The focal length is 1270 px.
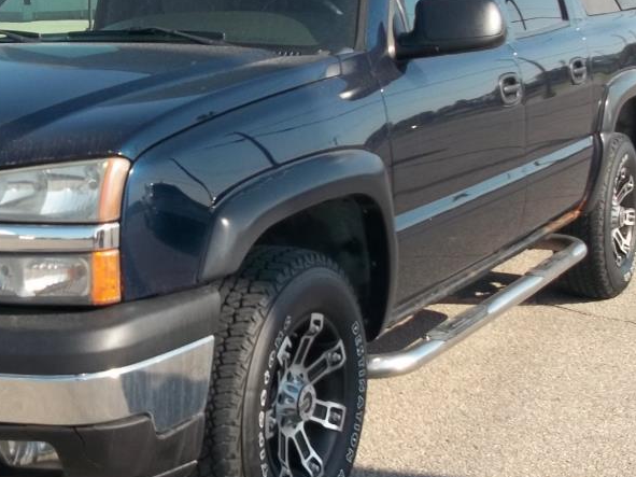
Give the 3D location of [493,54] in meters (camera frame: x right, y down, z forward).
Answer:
(0.64, -0.68, 4.74)

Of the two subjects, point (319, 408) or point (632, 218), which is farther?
point (632, 218)

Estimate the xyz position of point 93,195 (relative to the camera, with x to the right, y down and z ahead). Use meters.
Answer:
(-0.51, -0.10, 2.86)

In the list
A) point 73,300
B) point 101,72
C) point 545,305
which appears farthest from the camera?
point 545,305

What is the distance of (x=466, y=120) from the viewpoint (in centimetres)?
448

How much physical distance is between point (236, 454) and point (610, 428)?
187 centimetres

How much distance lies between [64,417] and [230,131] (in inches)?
34.2

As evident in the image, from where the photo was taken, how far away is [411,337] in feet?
18.4

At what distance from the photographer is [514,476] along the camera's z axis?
416 cm

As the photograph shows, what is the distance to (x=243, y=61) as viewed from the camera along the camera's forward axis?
368cm

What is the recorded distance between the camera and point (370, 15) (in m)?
4.06

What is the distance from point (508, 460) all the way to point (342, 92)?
140 cm

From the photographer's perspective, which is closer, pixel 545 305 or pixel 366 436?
pixel 366 436

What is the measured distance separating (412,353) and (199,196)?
4.36 ft

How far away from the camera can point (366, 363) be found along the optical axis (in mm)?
3893

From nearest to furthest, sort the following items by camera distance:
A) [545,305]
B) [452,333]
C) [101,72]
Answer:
[101,72]
[452,333]
[545,305]

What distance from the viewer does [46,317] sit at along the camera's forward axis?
283 centimetres

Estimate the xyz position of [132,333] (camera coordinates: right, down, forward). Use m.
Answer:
(-0.41, 0.21, 2.82)

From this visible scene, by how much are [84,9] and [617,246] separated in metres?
3.10

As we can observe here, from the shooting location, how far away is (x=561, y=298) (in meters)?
6.46

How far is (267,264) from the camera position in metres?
3.35

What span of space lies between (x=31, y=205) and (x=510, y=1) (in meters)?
2.80

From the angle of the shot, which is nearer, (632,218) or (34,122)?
(34,122)
